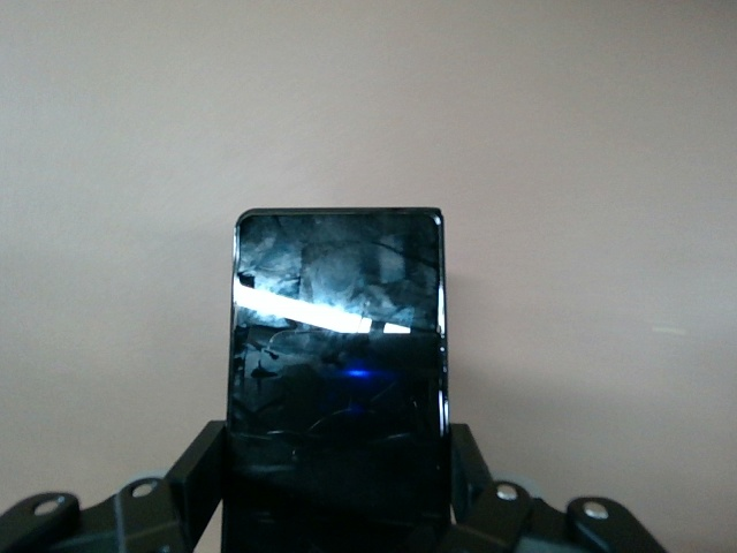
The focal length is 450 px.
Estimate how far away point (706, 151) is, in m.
0.240
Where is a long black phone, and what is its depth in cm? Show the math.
Pixel: (339, 449)
Edges: (229, 380), (446, 380)
Span in the image = 446 − 229 = 217 px
Real span ≈ 7.0 cm
Depth = focal length × real span / span in the image = 450 × 7.0 / 217 = 14.5 cm
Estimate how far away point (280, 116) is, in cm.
23.8
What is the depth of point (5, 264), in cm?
23.2
